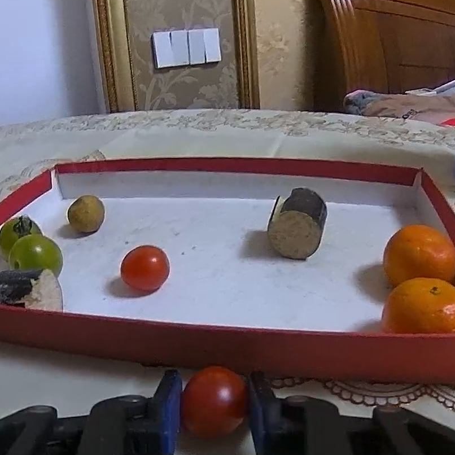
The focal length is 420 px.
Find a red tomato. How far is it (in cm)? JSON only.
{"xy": [214, 394], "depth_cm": 13.2}
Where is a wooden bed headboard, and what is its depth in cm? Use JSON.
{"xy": [390, 35], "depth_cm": 109.8}
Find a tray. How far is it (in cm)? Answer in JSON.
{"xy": [236, 305], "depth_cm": 22.7}
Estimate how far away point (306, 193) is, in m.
0.26
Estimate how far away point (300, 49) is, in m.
1.10
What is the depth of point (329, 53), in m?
1.08
